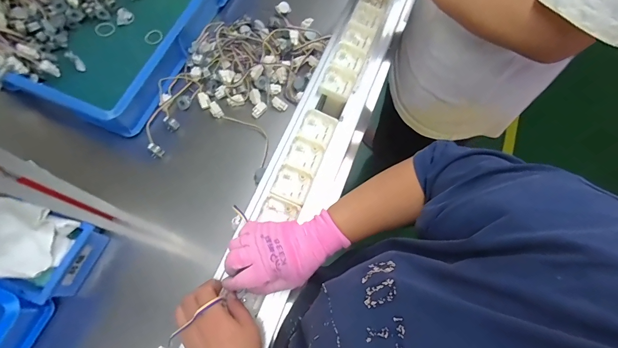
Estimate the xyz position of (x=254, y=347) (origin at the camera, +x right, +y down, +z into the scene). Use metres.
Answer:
(-0.059, 0.190, 0.343)

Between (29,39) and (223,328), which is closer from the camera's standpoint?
(223,328)

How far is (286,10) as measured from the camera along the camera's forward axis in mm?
736

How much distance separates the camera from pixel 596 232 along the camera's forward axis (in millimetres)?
179

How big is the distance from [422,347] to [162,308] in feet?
2.151

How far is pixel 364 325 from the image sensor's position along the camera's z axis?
252 millimetres

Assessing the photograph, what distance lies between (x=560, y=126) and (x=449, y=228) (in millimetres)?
1094

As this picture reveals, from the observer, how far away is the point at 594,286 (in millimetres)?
163

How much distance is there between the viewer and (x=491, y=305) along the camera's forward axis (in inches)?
7.61

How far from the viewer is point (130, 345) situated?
0.617 meters

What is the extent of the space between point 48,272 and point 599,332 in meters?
0.605

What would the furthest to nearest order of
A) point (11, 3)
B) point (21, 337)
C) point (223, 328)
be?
point (11, 3) → point (21, 337) → point (223, 328)

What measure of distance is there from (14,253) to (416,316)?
0.537 metres

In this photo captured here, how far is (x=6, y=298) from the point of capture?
430 millimetres

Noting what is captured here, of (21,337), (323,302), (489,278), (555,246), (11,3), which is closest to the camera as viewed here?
(555,246)

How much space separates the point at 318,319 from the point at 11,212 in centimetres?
48.0

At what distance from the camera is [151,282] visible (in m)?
0.677

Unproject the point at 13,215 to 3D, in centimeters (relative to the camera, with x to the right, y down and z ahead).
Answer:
(-43.1, 6.1, 45.8)

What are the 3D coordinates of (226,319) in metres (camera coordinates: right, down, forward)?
(-0.090, 0.159, 0.344)

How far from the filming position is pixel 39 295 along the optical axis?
1.462 feet

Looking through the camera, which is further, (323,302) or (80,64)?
(80,64)

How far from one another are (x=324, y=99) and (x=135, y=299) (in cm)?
55.2

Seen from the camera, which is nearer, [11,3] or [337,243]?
[337,243]
